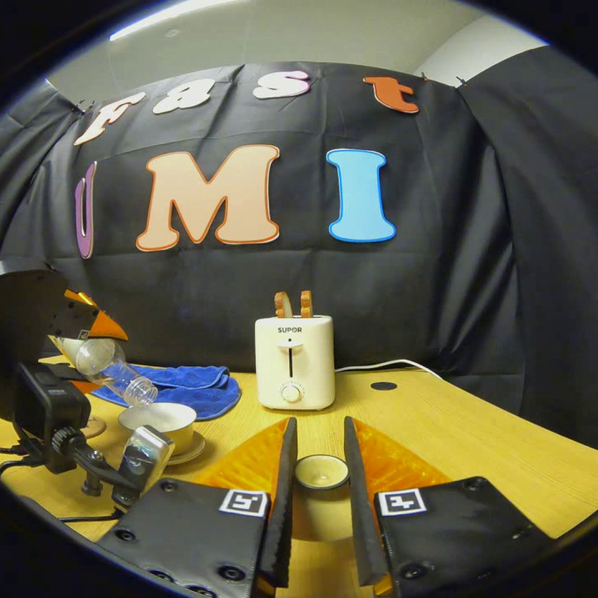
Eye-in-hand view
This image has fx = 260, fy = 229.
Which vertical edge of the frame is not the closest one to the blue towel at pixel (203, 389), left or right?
right
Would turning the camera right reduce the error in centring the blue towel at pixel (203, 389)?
no
